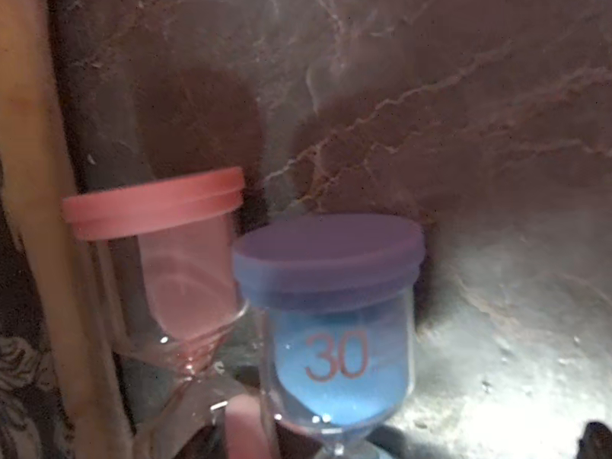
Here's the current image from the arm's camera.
**How far is the blue hourglass at (341, 355) from where the picture was taken? Reply in plain English.**
Approximately 109 mm.

**Measure the pink hourglass at (187, 267) to the blue hourglass at (341, 355), straight line. Reply in plain English.**
It's about 50 mm.

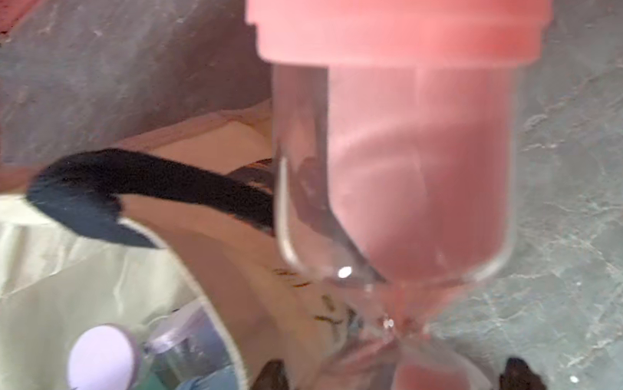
**How far is the pink hourglass at (400, 130) from where the picture was taken? Reply in plain English.**
Approximately 70 mm.

**Measure the pink hourglass at (400, 130) to the point at (610, 171), straight line. Reply in plain English.**
It's about 232 mm.

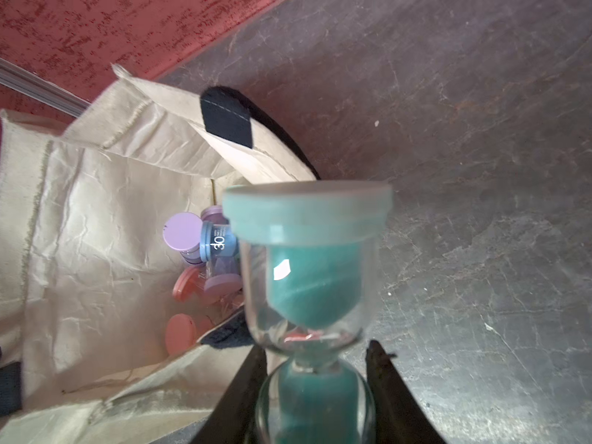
**How far is the pink hourglass at (180, 332) from where the picture was taken? Reply in plain English.**
Approximately 283 mm.

**Measure the navy strap handle at (226, 118) to the blue-capped hourglass at (219, 240), straight line. Reply in plain English.**
It's about 139 mm.

